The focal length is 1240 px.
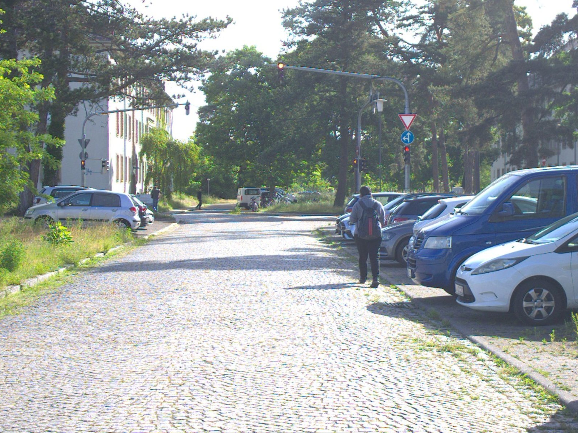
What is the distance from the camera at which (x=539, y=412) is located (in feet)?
30.5

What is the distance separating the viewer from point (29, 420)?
814 centimetres

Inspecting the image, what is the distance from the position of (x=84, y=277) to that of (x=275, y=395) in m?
13.6

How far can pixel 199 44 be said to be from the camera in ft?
198

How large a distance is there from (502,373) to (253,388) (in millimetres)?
2890

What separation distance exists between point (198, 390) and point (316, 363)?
6.39ft

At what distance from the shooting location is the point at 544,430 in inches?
339

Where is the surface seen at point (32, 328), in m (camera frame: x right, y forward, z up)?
(-2.92, 14.09, -1.27)

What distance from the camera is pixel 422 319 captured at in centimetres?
1584

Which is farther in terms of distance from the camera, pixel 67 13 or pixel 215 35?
pixel 215 35

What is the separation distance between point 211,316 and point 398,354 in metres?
3.59

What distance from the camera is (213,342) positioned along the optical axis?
1240cm

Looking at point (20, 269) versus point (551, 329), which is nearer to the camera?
point (551, 329)

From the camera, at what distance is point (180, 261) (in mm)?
26334

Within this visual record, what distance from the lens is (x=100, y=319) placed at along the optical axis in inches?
573

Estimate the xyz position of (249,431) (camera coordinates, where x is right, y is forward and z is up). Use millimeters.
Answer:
(-249, 7793, -1347)

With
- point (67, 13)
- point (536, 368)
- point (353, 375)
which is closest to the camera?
point (353, 375)

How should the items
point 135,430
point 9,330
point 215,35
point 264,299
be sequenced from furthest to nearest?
point 215,35, point 264,299, point 9,330, point 135,430

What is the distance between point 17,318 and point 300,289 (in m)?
5.20

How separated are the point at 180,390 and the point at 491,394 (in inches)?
99.6

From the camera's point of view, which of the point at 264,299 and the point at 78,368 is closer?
the point at 78,368

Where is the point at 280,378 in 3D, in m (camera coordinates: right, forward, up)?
(-0.07, 10.00, -1.30)

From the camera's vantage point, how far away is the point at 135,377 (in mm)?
9994
